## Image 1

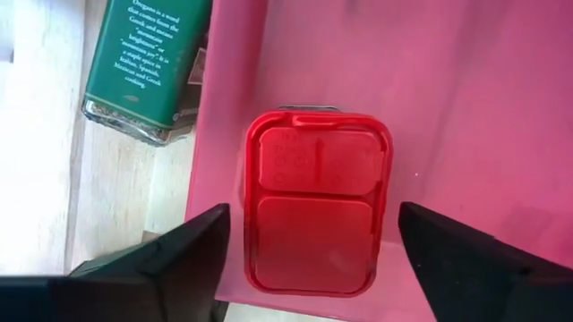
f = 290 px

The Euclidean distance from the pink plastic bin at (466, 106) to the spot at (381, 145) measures 110 mm.
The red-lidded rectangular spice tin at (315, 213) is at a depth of 95 mm.
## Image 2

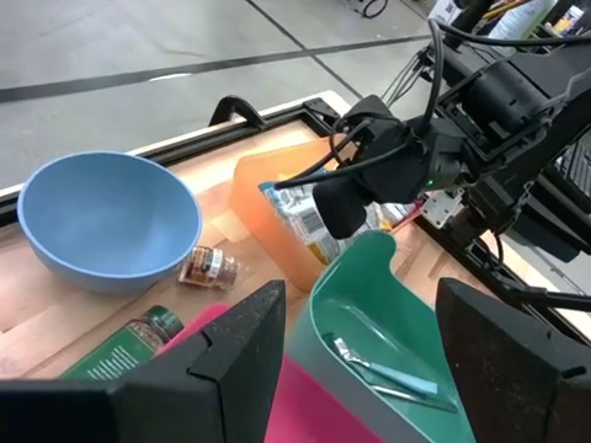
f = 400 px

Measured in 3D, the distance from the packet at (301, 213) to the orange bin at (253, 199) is 62 mm.
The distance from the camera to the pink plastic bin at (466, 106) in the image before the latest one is 167 mm.
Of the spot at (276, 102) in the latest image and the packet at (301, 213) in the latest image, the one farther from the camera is the spot at (276, 102) in the latest image.
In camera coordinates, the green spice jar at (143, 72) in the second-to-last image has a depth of 125 mm.
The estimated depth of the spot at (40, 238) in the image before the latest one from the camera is 190 mm.
